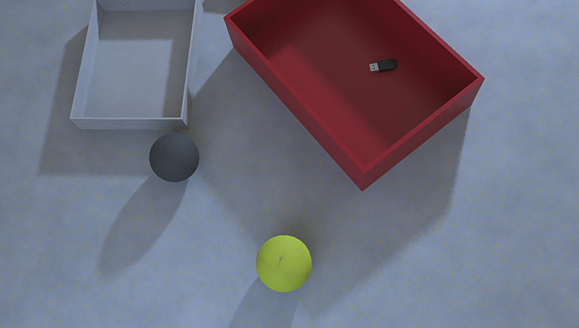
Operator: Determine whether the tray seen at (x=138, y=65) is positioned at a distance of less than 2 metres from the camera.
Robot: Yes.
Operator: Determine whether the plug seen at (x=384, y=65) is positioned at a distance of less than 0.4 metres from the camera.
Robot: No.
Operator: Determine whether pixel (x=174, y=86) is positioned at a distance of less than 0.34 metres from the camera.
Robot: No.
